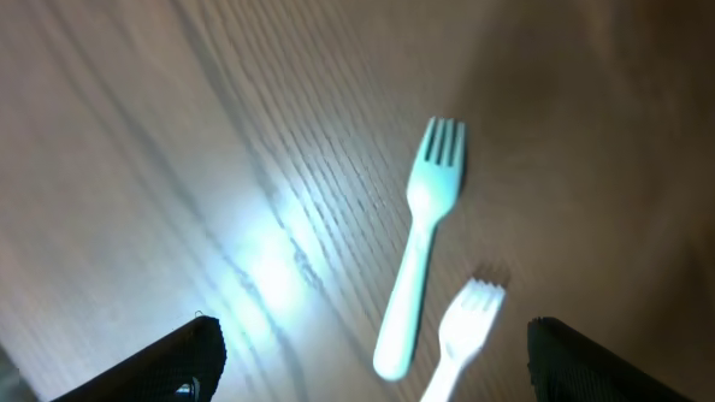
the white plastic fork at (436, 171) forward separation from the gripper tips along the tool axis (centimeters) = 11.9
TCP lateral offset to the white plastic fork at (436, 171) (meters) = 0.036 right
